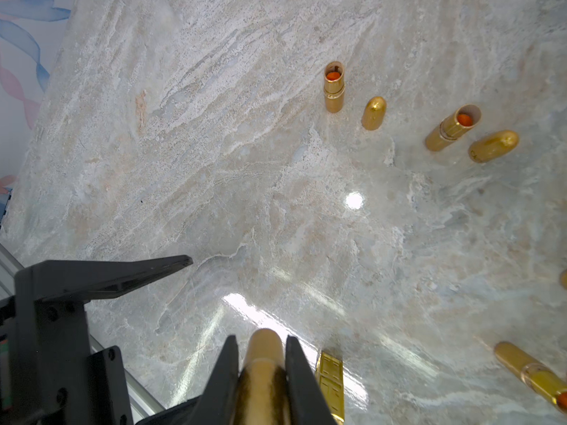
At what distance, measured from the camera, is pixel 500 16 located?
0.748 feet

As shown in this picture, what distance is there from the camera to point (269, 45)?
0.274m

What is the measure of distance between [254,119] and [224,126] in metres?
0.039

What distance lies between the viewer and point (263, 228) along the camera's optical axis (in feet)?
0.889

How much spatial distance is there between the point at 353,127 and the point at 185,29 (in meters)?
0.246

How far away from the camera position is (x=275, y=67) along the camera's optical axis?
0.272m

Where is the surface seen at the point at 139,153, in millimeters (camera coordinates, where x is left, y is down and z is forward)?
(199, -75, 312)

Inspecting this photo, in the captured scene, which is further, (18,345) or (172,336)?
(172,336)

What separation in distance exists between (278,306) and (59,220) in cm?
36.2

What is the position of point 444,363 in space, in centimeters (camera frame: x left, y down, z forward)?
(-14.7, 13.0, 23.1)

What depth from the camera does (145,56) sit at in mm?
313

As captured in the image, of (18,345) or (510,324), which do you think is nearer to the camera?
(18,345)

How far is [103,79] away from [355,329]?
0.453m

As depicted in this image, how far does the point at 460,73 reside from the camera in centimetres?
23.4

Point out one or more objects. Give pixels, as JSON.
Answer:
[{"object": "gold tube", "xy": [263, 349]}]

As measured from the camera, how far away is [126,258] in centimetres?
31.3

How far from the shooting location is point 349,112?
0.833 feet

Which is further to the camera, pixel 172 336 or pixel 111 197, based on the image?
pixel 111 197
